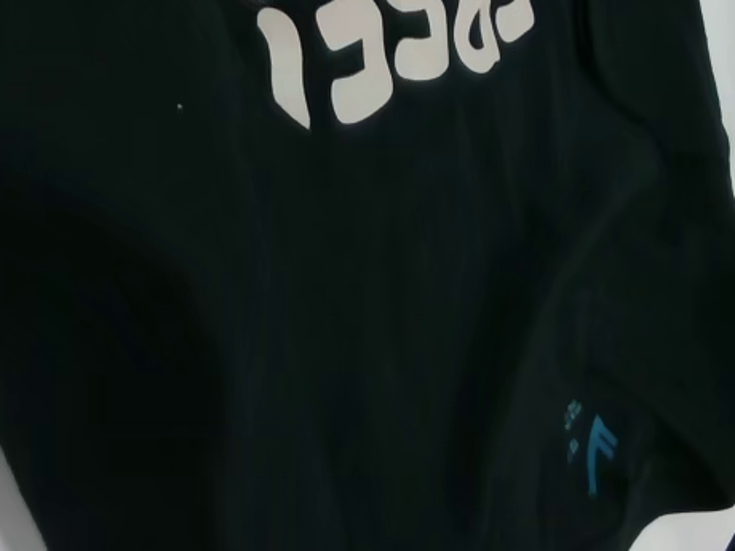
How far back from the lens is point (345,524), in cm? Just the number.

23.1

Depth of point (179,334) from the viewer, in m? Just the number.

0.170

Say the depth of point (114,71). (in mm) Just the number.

177

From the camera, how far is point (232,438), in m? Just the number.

0.178

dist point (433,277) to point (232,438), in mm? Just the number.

120

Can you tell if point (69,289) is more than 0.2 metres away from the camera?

No.

